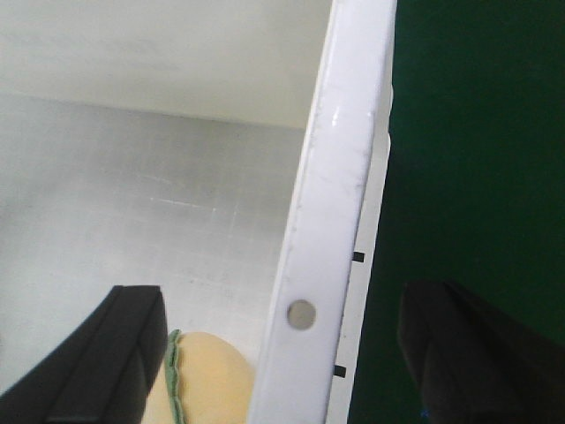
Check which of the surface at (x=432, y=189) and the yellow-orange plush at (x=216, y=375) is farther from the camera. the surface at (x=432, y=189)
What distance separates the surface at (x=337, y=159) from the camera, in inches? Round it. 4 in
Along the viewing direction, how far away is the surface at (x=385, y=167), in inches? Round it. 13 in
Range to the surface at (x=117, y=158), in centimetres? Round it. 38 cm
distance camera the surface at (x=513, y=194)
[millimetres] 314 mm
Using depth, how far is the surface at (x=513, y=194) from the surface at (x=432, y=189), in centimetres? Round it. 5 cm
